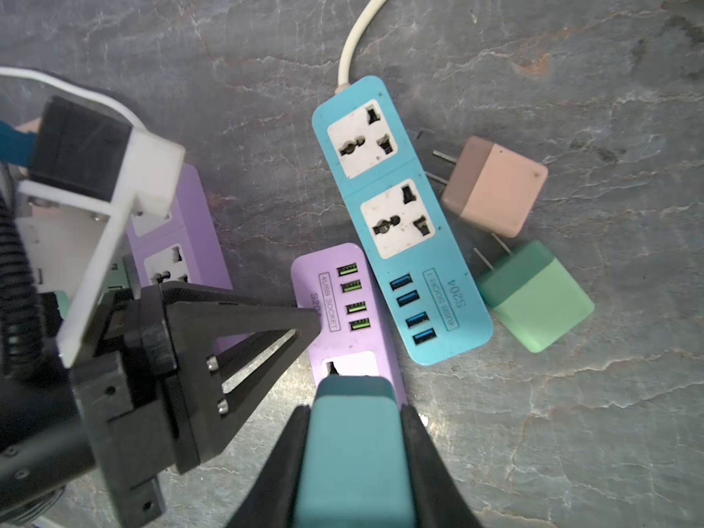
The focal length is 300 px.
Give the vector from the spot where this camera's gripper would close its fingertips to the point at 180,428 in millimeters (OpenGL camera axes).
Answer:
(-69, -15, -28)

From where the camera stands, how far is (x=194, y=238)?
0.684 feet

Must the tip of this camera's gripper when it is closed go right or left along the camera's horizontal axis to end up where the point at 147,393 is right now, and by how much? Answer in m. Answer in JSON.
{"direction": "left", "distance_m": 0.077}

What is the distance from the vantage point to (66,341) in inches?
4.24

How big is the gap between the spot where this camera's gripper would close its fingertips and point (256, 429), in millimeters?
167

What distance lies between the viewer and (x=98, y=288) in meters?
0.11

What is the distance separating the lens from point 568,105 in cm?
17.5

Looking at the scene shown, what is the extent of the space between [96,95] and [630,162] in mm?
397

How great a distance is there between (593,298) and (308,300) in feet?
0.56

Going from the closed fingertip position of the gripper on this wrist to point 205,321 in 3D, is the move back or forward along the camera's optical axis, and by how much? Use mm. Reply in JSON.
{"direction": "forward", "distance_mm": 32}

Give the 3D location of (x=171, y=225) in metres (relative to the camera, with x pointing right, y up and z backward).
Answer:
(-0.126, 0.026, -0.206)

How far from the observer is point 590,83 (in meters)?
0.17

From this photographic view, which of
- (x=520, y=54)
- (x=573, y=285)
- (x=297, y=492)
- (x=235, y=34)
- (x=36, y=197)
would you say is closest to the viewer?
(x=297, y=492)

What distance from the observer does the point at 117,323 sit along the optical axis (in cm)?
12.5

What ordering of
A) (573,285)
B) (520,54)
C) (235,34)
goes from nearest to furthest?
(573,285) < (520,54) < (235,34)

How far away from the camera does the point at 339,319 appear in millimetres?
180

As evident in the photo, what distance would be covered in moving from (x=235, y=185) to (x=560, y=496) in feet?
0.95

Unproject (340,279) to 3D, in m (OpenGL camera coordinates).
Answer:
(-0.007, -0.008, -0.179)

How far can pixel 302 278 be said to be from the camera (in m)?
0.18

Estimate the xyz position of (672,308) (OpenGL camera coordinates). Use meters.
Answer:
(0.179, -0.023, -0.167)

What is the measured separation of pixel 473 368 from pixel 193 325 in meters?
0.16

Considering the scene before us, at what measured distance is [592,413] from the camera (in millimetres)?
177

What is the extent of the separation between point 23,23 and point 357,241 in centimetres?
38.9

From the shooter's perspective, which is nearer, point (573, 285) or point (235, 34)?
point (573, 285)

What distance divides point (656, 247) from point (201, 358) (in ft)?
0.80

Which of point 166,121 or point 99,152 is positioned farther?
point 166,121

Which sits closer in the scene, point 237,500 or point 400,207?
point 400,207
